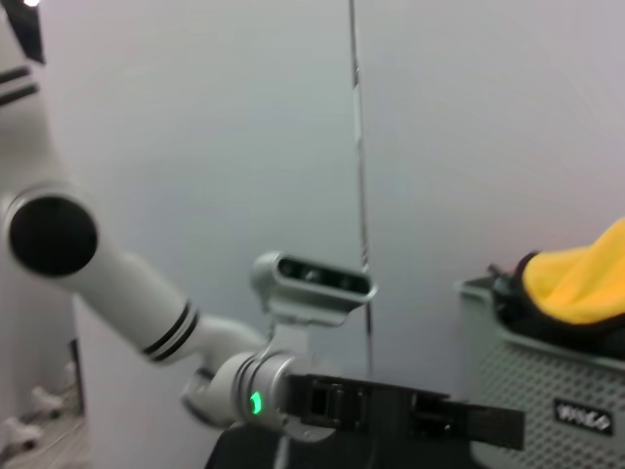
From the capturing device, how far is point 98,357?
0.81m

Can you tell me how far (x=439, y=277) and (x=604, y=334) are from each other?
0.31 metres

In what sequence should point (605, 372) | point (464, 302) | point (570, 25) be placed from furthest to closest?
point (570, 25) > point (464, 302) > point (605, 372)

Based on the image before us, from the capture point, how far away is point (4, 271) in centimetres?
277.8

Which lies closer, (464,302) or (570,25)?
(464,302)

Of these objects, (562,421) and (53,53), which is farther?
(53,53)

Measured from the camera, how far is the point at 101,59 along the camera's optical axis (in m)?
0.76

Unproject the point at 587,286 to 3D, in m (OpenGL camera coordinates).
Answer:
(0.235, -0.044, -0.522)

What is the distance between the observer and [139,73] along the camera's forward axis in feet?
2.48

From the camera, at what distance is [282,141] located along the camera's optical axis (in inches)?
29.96

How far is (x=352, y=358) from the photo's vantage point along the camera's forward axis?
2.609 feet

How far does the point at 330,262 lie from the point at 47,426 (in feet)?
8.81

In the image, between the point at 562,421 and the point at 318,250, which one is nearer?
the point at 562,421

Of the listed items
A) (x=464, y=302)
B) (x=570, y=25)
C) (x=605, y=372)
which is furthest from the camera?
(x=570, y=25)

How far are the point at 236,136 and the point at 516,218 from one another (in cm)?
37.8

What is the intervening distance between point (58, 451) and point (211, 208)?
7.642ft

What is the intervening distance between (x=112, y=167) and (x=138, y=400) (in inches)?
12.41

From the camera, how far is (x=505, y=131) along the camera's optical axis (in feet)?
2.49

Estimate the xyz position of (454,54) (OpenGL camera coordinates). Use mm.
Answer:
(170, 228, -746)

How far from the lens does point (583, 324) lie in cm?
48.7

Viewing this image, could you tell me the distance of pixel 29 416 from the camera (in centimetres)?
302.2

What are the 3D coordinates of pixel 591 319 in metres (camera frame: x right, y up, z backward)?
(0.220, -0.068, -0.483)

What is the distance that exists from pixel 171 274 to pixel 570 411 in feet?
1.65
